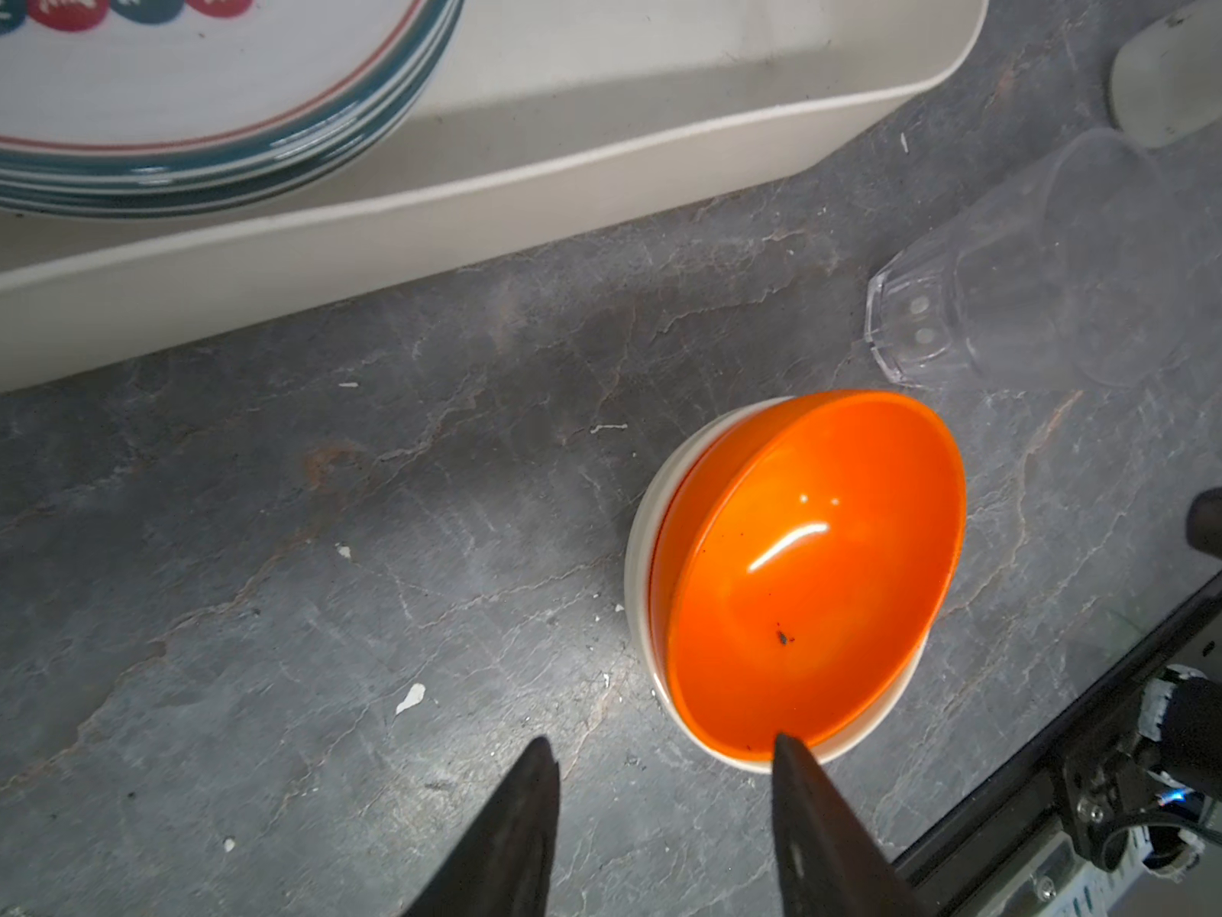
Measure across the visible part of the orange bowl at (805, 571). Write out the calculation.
Actual span ≈ 10.6 cm
Opposite edges: (707, 753), (859, 390)
Span in pixels = √((859 - 707)² + (753 - 390)²) = 394 px
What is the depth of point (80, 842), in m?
0.152
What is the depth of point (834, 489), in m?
0.174
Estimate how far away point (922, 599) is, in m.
0.184
